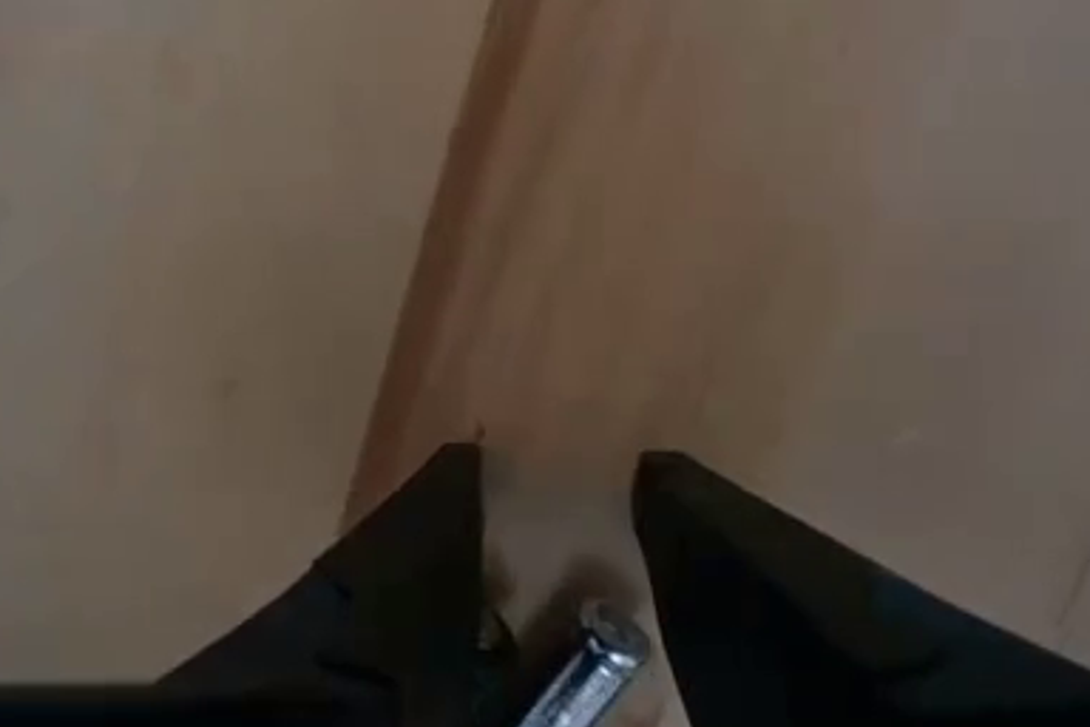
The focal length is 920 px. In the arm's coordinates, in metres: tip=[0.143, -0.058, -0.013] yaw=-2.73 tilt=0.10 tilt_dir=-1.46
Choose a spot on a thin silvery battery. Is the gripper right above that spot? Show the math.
Thin silvery battery: pixel (546, 714)
Spot straight below the gripper: (559, 490)
Offset right in the image ≈ -0.002 m
Offset up in the image ≈ -0.027 m
Image right, in the arm's axes = (cos(yaw), sin(yaw)) = (cos(-2.73), sin(-2.73)) = (-0.916, -0.400)
Image up, in the arm's axes = (-sin(yaw), cos(yaw)) = (0.400, -0.916)
Move = offset right × image right + offset up × image up = -0.002 × (-0.916, -0.400) + (-0.027) × (0.400, -0.916) = (-0.009, 0.026) m
New position = tip + move = (0.143, -0.058) + (-0.009, 0.026) = (0.134, -0.032) m
Distance to move = √((-0.009)² + 0.026²) = 0.028 m
Lined up (within 0.02 m)? 0.028 ≥ 0.02, so no
